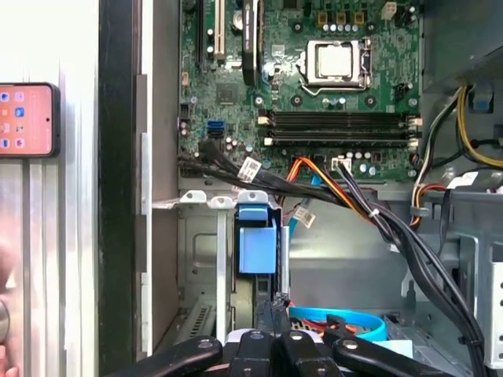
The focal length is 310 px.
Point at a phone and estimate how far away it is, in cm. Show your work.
Location: (27, 120)
Edges: (30, 82), (30, 156)
Size in pixels = 156 - 82 = 74 px
Actual size: about 7.8 cm
Depth = focal length * actual size / size in pixels = 310 * 7.8 / 74 = 32.7 cm
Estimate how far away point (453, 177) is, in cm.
32.6
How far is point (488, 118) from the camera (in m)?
0.326
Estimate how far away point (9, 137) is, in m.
0.327
